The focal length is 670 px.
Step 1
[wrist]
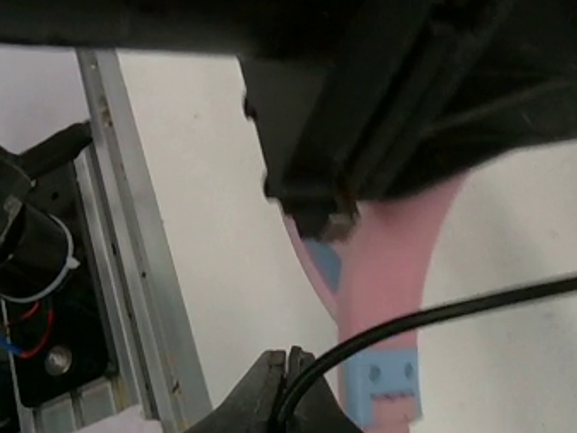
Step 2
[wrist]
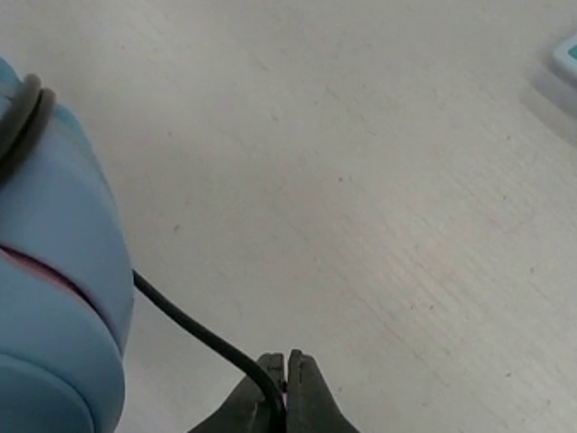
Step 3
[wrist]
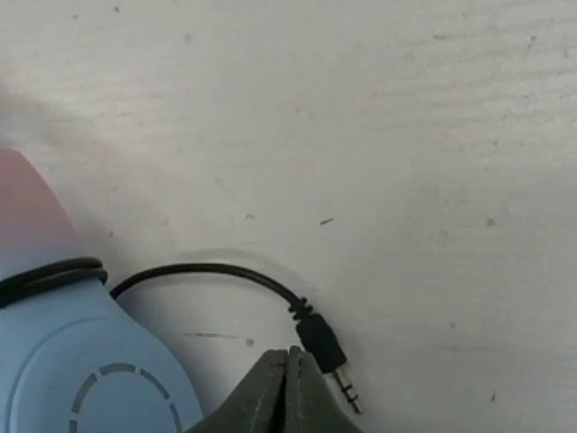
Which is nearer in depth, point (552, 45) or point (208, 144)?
point (552, 45)
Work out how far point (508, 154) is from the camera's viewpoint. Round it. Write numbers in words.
sixteen centimetres
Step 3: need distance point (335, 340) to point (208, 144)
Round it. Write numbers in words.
six centimetres
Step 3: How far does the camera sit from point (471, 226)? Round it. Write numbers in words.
sixteen centimetres
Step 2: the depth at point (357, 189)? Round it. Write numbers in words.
twenty-eight centimetres
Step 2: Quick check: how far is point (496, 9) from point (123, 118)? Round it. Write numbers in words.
seventeen centimetres
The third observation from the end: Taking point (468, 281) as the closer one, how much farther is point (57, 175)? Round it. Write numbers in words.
thirteen centimetres
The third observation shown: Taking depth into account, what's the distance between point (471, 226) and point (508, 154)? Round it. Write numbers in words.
two centimetres
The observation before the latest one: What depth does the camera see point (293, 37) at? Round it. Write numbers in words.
thirty centimetres
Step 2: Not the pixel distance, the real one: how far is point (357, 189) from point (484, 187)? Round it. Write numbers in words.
five centimetres
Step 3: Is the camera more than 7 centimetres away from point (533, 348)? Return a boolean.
true
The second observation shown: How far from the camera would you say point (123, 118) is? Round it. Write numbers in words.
thirty centimetres
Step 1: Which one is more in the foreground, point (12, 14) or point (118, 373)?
point (12, 14)
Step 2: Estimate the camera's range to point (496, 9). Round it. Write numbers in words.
twenty-nine centimetres
